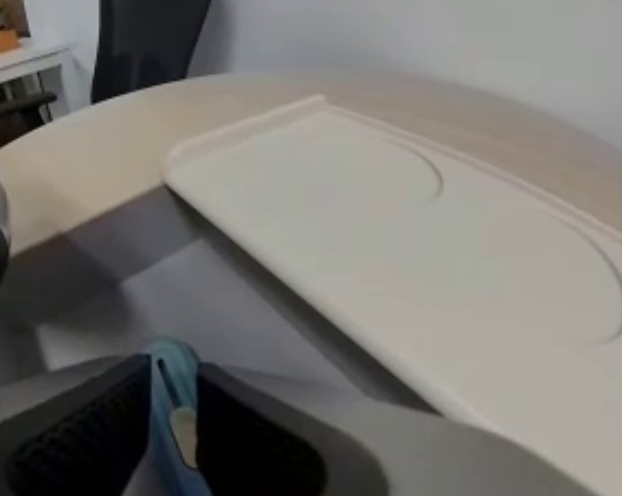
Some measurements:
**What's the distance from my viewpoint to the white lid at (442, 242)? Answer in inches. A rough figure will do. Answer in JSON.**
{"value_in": 6}

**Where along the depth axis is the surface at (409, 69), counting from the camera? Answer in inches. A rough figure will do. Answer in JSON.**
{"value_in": 25}

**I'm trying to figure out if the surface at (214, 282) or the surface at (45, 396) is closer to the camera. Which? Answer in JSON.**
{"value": "surface at (45, 396)"}

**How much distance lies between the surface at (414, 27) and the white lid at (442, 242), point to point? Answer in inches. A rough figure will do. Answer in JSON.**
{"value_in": 24}

